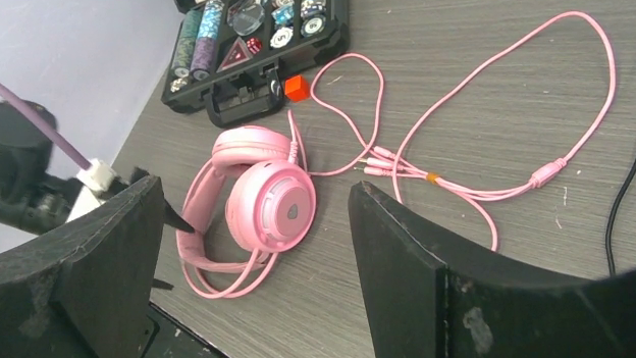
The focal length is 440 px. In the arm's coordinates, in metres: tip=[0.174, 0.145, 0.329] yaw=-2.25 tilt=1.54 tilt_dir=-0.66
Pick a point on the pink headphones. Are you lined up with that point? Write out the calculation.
Pink headphones: at (277, 208)
Going straight down, the gripper lands at: (483, 354)
Gap right in the image ≈ -0.142 m
Gap up in the image ≈ 0.142 m
Image right, in the arm's axes = (cos(yaw), sin(yaw)) = (cos(-2.25), sin(-2.25)) = (-0.628, -0.778)
Image up, in the arm's axes = (-sin(yaw), cos(yaw)) = (0.778, -0.628)
Move = gap right * image right + gap up * image up = -0.142 * (-0.628, -0.778) + 0.142 * (0.778, -0.628) = (0.200, 0.021) m
Target = tip + move = (0.174, 0.145) + (0.200, 0.021) = (0.374, 0.166) m
Distance to move = sqrt(0.200^2 + 0.021^2) = 0.201 m
Lined up (within 0.02 m)? 0.201 >= 0.02, so no
